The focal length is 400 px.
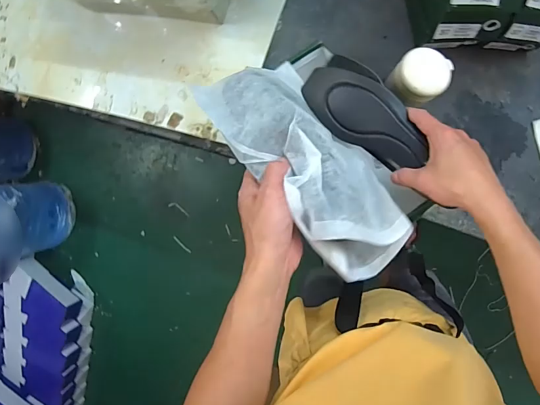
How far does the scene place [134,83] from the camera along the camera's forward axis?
715 millimetres

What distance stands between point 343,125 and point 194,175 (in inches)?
40.85

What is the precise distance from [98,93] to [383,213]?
596 millimetres

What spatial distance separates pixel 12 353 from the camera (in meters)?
1.39

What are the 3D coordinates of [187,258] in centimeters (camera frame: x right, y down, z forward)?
(-31.5, 20.7, 149.8)

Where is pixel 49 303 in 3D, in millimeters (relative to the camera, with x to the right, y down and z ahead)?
(-849, 362, 1333)

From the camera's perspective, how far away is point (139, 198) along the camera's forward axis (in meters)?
1.53

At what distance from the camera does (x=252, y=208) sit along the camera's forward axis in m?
0.41

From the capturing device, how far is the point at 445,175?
0.39 metres

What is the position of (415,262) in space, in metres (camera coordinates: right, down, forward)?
(0.261, 0.108, 0.688)

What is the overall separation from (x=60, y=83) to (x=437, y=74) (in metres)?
0.71

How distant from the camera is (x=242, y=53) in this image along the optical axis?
27.39 inches

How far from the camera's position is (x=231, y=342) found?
0.39m

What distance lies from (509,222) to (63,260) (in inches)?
66.72

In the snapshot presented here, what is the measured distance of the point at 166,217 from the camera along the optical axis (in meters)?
1.50

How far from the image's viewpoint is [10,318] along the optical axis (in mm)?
1392

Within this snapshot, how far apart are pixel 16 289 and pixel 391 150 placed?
152.7cm
